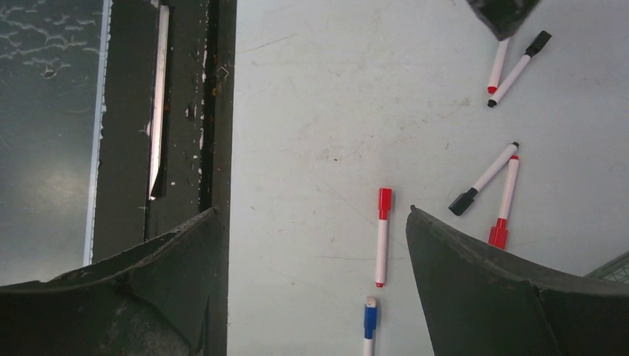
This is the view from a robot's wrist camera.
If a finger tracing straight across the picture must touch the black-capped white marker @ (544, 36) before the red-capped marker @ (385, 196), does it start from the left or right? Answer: Right
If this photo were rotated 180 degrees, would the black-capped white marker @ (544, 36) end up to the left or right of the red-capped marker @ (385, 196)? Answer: Left
